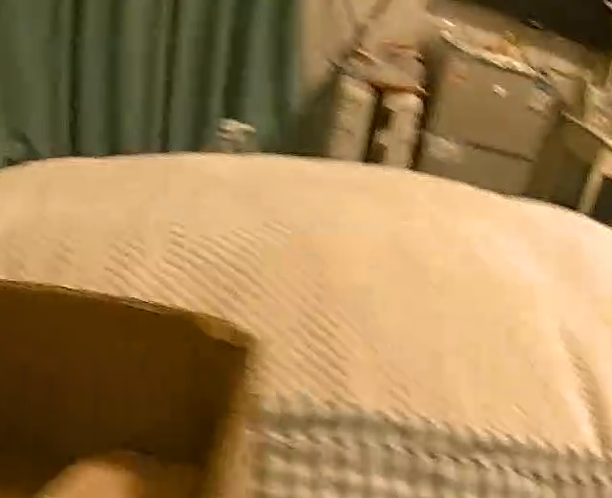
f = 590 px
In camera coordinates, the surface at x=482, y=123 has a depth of 1.95m.
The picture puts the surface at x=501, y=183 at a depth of 2.05m.
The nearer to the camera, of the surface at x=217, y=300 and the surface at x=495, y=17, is the surface at x=217, y=300.
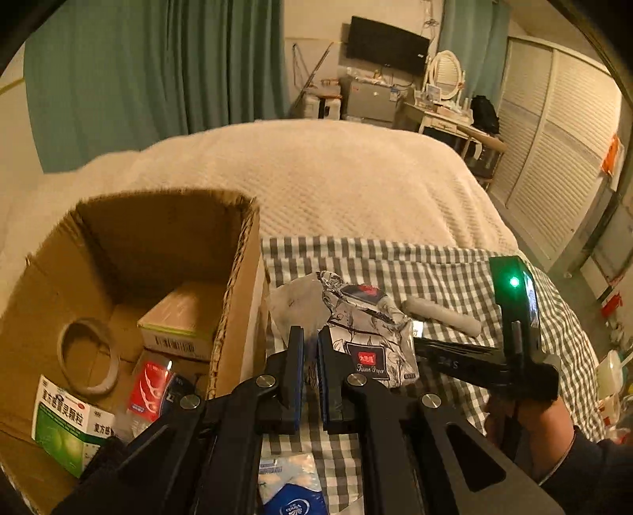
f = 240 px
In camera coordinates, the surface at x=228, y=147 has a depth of 0.40m.
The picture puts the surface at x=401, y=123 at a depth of 1.70m.
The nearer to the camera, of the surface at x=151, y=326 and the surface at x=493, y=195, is the surface at x=151, y=326.
